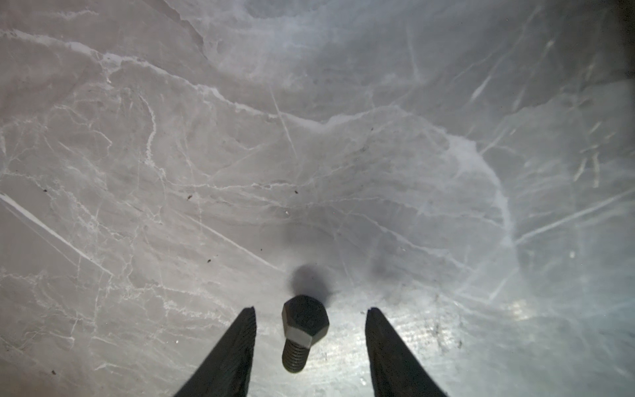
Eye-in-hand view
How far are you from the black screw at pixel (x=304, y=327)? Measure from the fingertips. 1.2 cm, roughly.
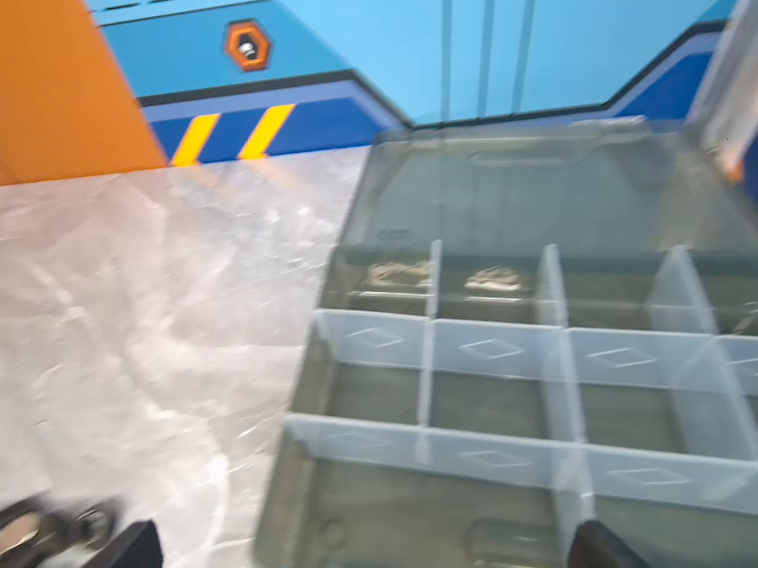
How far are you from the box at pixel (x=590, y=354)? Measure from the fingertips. 20.0 cm, roughly.
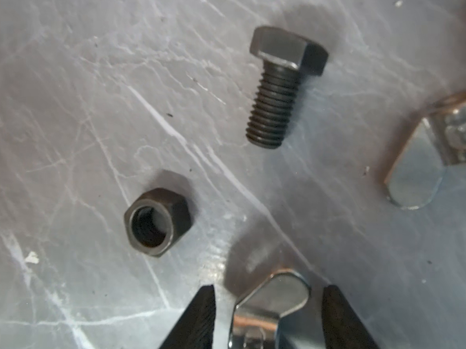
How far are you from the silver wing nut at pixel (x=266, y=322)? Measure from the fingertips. 0.8 cm, roughly.
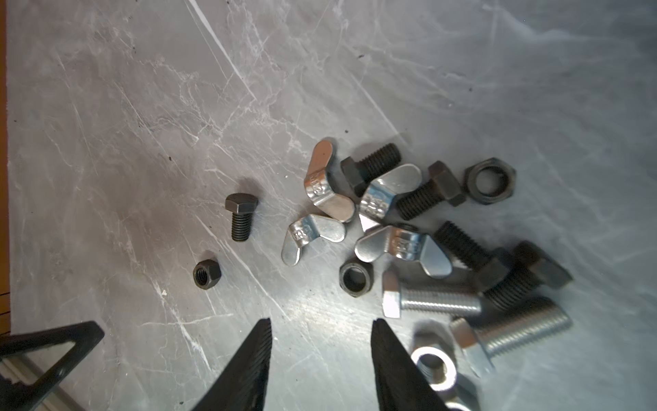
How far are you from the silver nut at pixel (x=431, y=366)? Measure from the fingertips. 8.8 cm, roughly.
